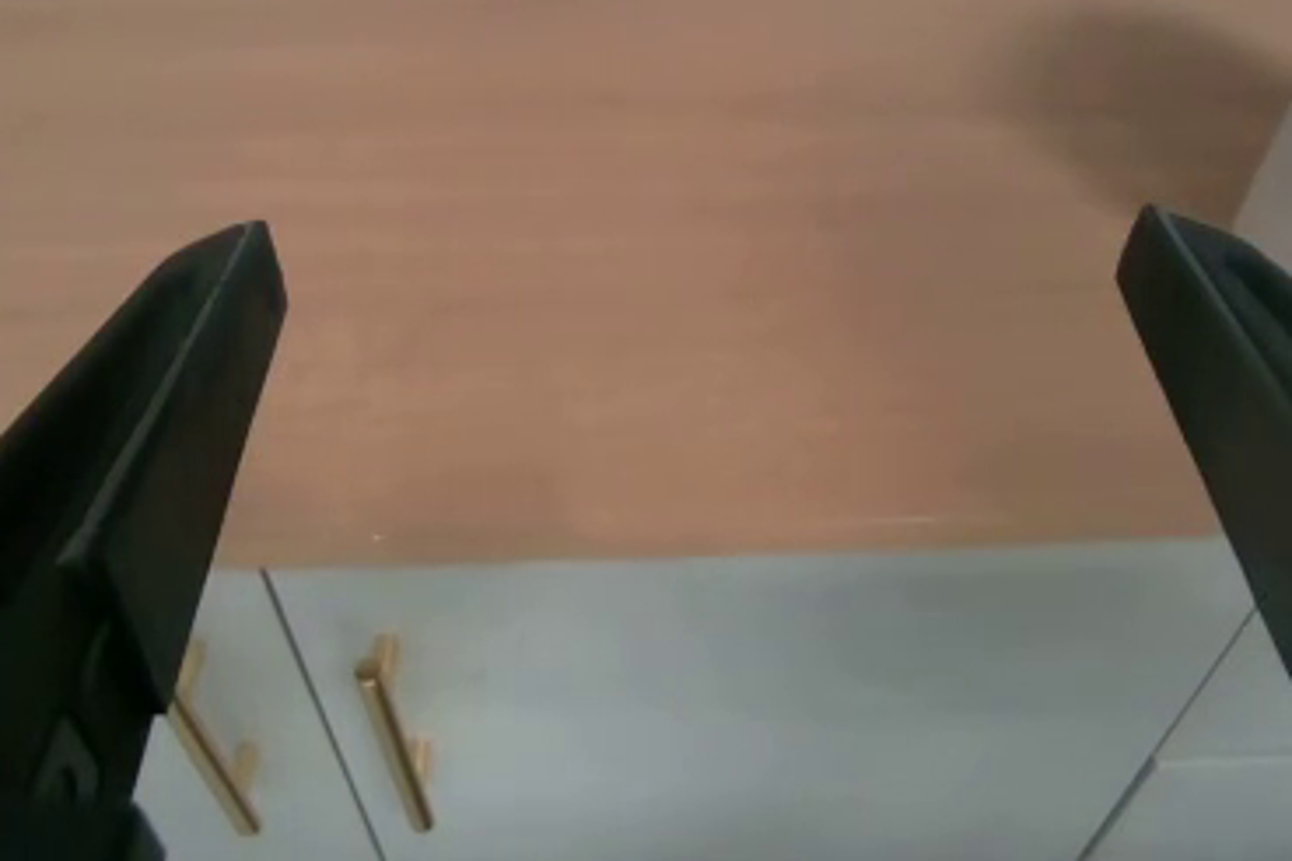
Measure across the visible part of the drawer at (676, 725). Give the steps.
True size ≈ 38.4 cm
Edge pixels: (339, 736), (1182, 709)
Apparent size = √((1182 − 339)² + (736 − 709)²) = 843 px
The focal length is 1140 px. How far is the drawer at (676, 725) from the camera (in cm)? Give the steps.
Distance from the camera = focal length × true size ÷ apparent size = 1140 × 38.4 ÷ 843 = 51.9 cm
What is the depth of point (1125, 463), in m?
0.405
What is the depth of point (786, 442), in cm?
40.9
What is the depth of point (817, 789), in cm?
56.7
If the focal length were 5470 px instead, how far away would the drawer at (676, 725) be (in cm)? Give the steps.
Distance from the camera = focal length × true size ÷ apparent size = 5470 × 38.4 ÷ 843 = 249.2 cm
